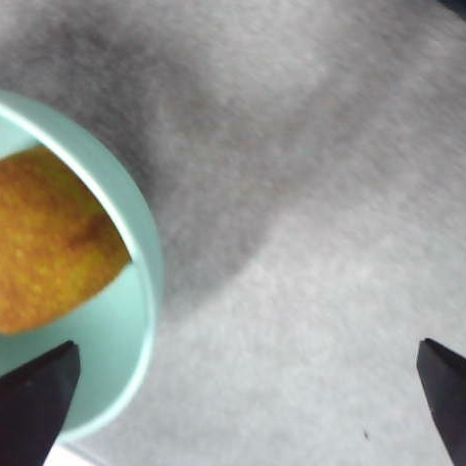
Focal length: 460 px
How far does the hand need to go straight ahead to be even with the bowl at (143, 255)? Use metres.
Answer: That'd be 0.014 m.
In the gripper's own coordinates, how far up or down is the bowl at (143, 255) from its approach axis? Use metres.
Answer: Jog 0.023 m up.
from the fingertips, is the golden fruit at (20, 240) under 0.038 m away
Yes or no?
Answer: No
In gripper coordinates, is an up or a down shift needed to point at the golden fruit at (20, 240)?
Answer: Go up.
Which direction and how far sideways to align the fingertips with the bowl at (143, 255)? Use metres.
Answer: Best guess: 0.030 m left.
